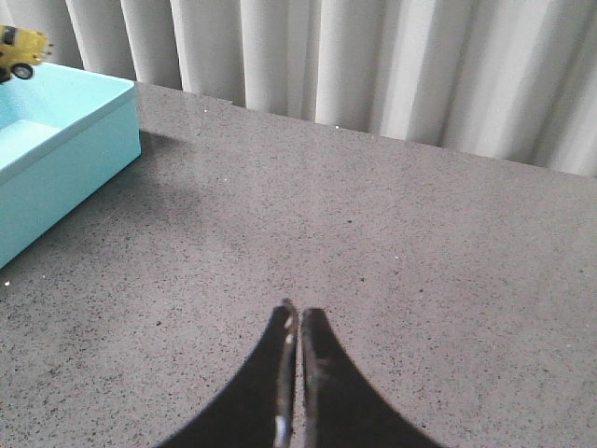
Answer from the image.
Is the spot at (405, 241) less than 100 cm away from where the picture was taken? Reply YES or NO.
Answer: YES
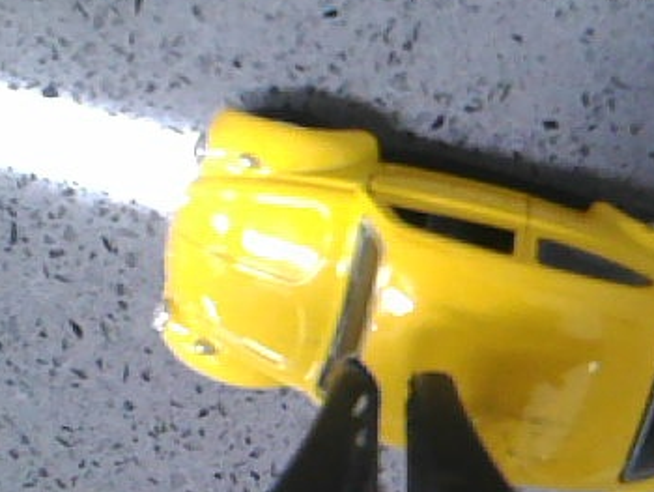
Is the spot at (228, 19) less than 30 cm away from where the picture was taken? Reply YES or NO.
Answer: YES
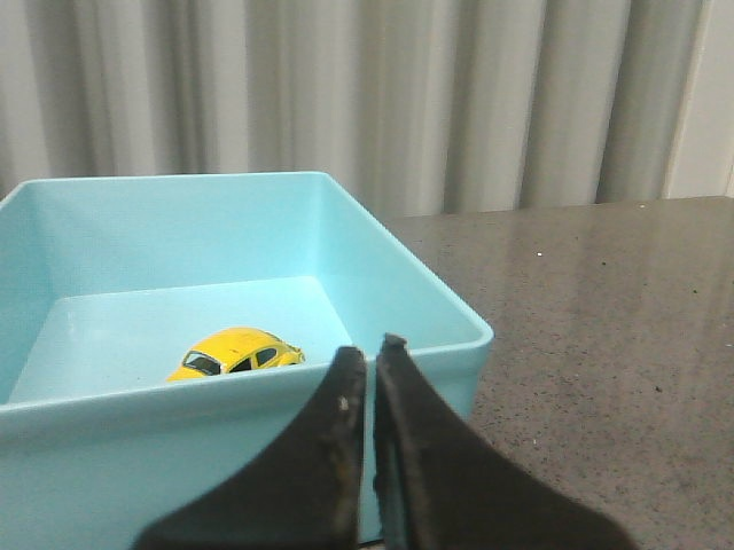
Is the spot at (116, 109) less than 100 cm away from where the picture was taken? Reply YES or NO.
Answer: YES
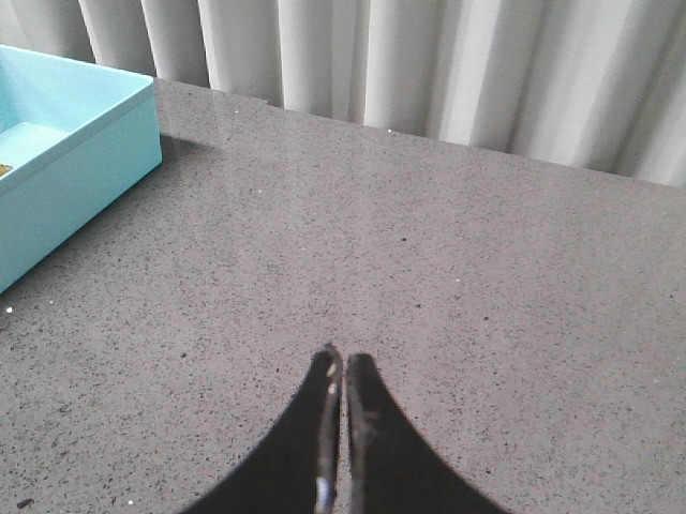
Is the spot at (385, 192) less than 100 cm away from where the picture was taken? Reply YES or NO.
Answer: YES
